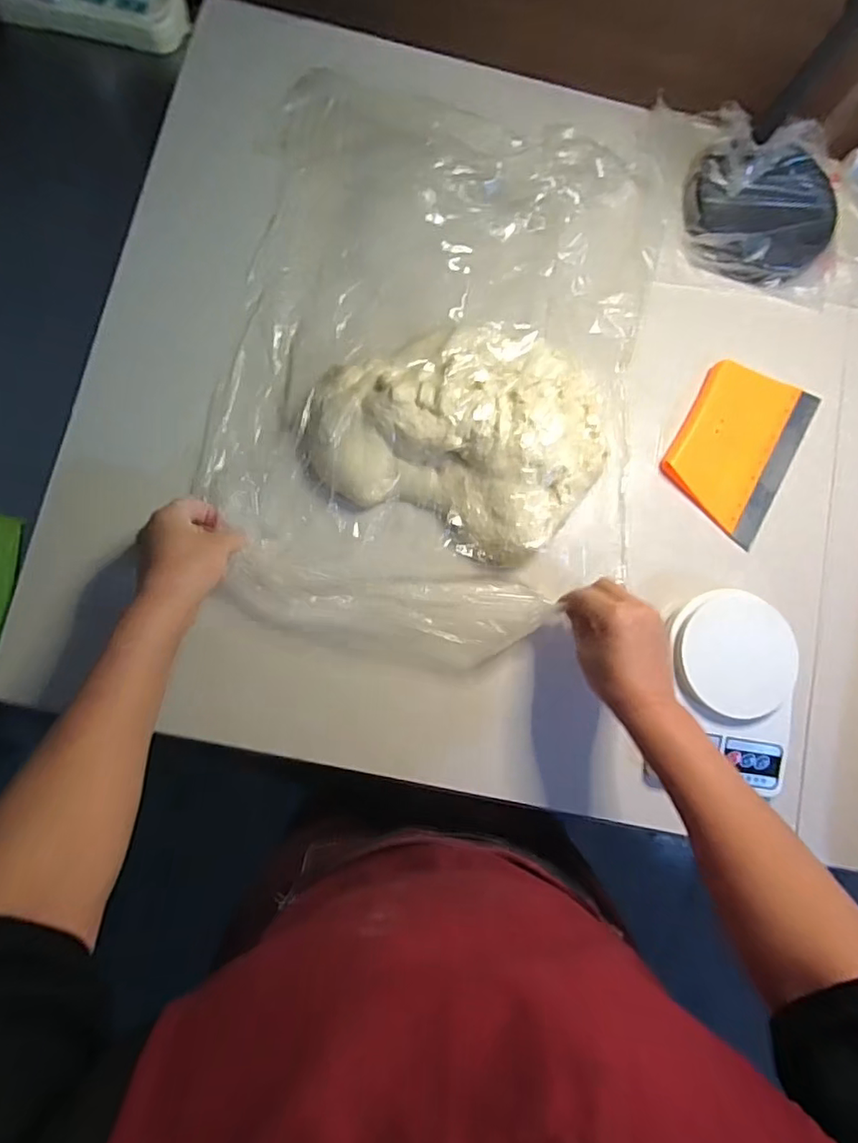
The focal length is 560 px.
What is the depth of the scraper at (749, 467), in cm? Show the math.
Opposite edges: (790, 384), (720, 530)
True size ≈ 17.6 cm
Size in pixels = √((790 - 720)² + (530 - 384)²) = 162 px
Depth = focal length × true size / size in pixels = 560 × 17.6 / 162 = 60.8 cm
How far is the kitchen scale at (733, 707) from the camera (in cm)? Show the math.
Opposite edges: (736, 588), (763, 798)
True size ≈ 21.3 cm
Size in pixels = √((763 - 736)² + (798 - 588)²) = 212 px
Depth = focal length × true size / size in pixels = 560 × 21.3 / 212 = 56.3 cm
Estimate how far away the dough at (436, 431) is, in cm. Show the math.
Opposite edges: (300, 444), (610, 444)
True size ≈ 30.7 cm
Size in pixels = 610 - 300 = 310 px
Depth = focal length × true size / size in pixels = 560 × 30.7 / 310 = 55.5 cm
